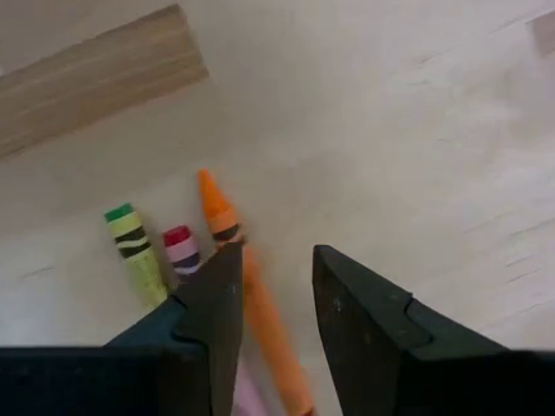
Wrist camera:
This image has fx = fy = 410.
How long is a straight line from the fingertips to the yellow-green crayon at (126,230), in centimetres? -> 4.3cm
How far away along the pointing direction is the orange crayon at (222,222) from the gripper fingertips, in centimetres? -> 1.2cm
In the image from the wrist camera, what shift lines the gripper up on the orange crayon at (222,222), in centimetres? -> 1.6cm to the left and 0.6cm up
